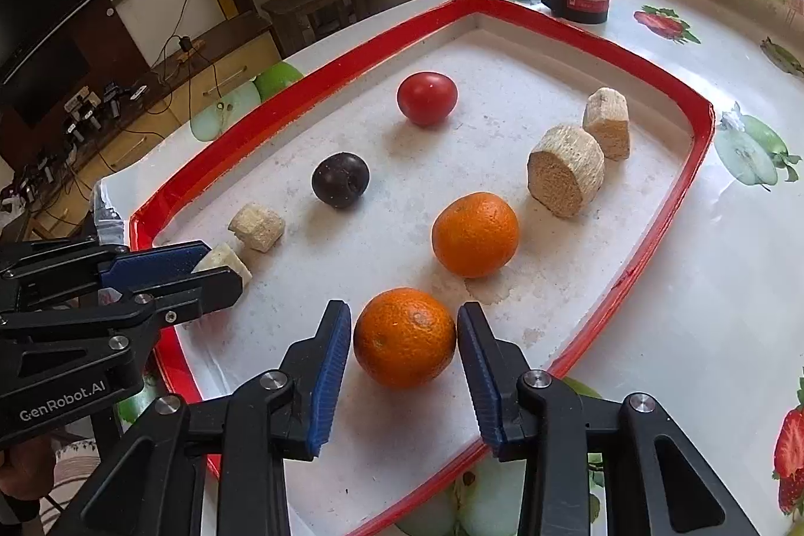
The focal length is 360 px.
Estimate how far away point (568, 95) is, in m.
0.204
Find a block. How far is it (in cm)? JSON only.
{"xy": [258, 225], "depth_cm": 16.1}
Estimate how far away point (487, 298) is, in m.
0.145
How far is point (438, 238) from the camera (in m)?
0.141
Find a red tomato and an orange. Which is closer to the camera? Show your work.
Red tomato: pixel (425, 94), depth ≈ 18.9 cm
Orange: pixel (405, 334), depth ≈ 10.3 cm
Compare the depths: 10.3 < 18.9
Closer: orange
